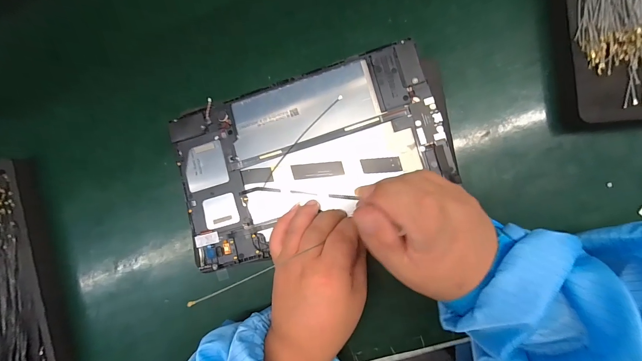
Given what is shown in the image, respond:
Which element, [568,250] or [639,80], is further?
[639,80]

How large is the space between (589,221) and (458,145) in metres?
0.125

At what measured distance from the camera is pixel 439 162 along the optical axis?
24.0 centimetres

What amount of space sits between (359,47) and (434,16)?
7.4cm

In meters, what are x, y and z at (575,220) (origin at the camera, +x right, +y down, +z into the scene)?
(0.219, 0.034, 0.250)

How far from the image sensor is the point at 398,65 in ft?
0.809

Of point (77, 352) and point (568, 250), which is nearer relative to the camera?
point (568, 250)

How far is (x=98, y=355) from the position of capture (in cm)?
30.5

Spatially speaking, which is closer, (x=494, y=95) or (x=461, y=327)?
(x=461, y=327)

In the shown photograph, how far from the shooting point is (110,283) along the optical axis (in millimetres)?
311

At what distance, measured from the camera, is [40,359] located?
0.988 ft

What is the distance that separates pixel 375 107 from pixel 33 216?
37.6 centimetres

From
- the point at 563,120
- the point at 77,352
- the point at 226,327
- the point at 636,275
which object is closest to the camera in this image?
the point at 636,275

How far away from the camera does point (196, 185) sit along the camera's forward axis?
27.5 centimetres

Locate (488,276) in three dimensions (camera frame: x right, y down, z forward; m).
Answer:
(0.099, 0.056, 0.170)

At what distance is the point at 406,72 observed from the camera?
0.245 meters

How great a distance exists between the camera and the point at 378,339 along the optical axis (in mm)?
268

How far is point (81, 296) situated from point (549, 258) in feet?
1.423

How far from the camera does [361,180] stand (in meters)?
0.251

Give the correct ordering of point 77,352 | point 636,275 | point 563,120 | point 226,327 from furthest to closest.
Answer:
point 77,352, point 563,120, point 226,327, point 636,275

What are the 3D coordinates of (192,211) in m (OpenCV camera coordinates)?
(-0.122, 0.029, 0.274)

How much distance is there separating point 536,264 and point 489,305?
3.5 centimetres

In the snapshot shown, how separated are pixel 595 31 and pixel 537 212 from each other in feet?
0.496
